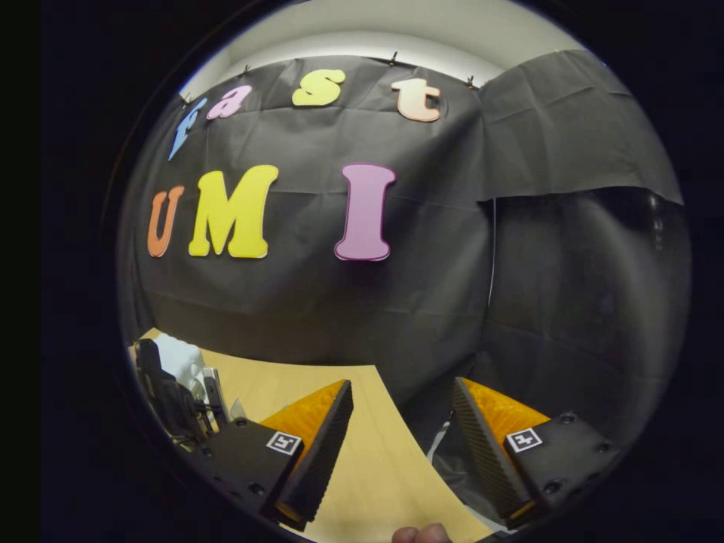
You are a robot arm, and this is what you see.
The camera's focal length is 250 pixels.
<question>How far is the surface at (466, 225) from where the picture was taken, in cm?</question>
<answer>82.3 centimeters.</answer>
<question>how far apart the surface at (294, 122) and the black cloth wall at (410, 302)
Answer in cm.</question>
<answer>83.1 centimeters.</answer>
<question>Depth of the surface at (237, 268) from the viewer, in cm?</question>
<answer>71.7 centimeters.</answer>
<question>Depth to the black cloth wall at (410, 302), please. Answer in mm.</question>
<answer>793 millimeters.</answer>
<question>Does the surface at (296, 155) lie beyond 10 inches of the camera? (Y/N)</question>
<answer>Y.</answer>
